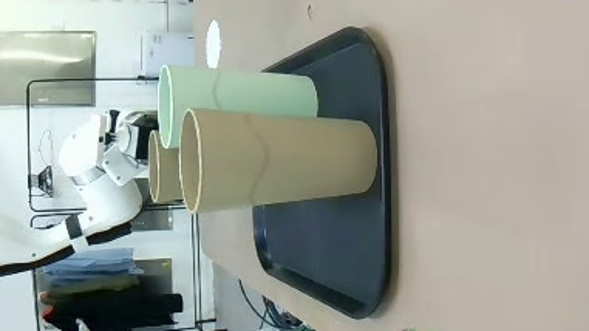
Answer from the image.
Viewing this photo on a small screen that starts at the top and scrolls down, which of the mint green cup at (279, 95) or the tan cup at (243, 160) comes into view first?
The mint green cup.
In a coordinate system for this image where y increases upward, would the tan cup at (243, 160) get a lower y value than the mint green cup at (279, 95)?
Yes.
